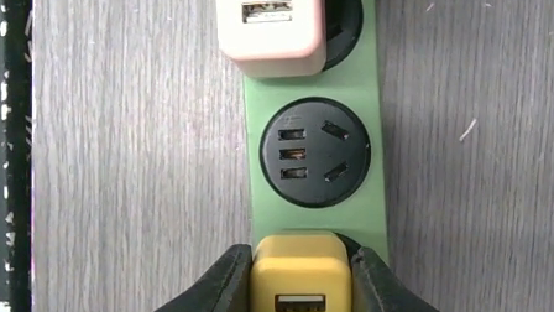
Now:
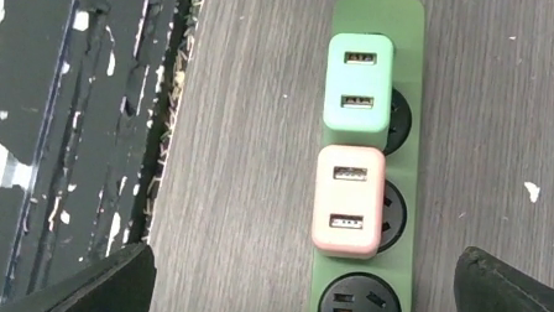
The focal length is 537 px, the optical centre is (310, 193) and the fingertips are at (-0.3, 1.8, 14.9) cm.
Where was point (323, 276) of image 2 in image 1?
[260, 109]
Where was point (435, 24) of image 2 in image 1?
out of view
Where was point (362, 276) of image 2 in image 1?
[313, 102]
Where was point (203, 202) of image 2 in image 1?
[93, 34]
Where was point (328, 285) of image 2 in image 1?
[269, 120]
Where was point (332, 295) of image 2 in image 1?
[276, 132]
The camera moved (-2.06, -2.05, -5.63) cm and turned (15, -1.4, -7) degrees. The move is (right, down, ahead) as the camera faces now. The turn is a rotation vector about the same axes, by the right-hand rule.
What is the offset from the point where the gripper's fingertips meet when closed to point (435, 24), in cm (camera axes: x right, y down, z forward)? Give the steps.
Same point in image 1: out of view, so can't triangulate
Depth by eye ≈ 28.8 cm
Right of the camera = (x − centre x) × depth ÷ focal length = (435 − 310) × 28.8 ÷ 537 = 6.7 cm
Down from the camera = (y − centre y) × depth ÷ focal length = (24 − 193) × 28.8 ÷ 537 = -9.1 cm
Offset = (right, down, depth) − fingertips = (6.7, -9.1, 28.8) − (-0.3, 1.8, 14.9) = (7.0, -10.9, 13.9) cm
Would closing now pinch that exact spot? no
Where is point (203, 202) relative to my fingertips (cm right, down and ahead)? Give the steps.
Same point in image 1: (93, 34)
Lens distortion: small
With the camera's turn undone = (93, 34) rotated by (-15, 1.4, 7) degrees = (129, 157)
Disparity in x = 129 − 203 = -74 px
Pixels from centre = 129 − 310 = -181 px
Depth = (focal length × move right − pixels from centre × move ahead) ÷ disparity = (537 × (-2.06) − (-181) × (-5.63)) ÷ (-74) = (-1106.22 − 1019.03) ÷ (-74) = -2125.25 ÷ (-74) = 28.7 cm
Right of the camera = (x − centre x) × depth ÷ focal length = (203 − 310) × 28.7 ÷ 537 = -5.7 cm
Down from the camera = (y − centre y) × depth ÷ focal length = (202 − 193) × 28.7 ÷ 537 = 0.5 cm
Offset = (right, down, depth) − fingertips = (-5.7, 0.5, 28.7) − (-0.3, 1.8, 14.9) = (-5.4, -1.3, 13.8) cm
Would closing now pinch that exact spot? no
